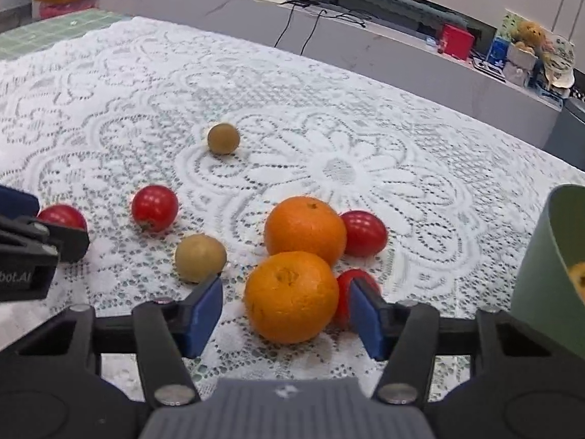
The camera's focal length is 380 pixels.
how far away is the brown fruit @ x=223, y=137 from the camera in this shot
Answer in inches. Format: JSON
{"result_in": 11.6}
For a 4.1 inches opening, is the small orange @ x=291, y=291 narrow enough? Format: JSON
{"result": true}
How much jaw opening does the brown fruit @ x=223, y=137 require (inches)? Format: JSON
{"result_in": 1.0}
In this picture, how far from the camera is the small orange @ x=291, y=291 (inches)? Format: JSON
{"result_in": 6.5}
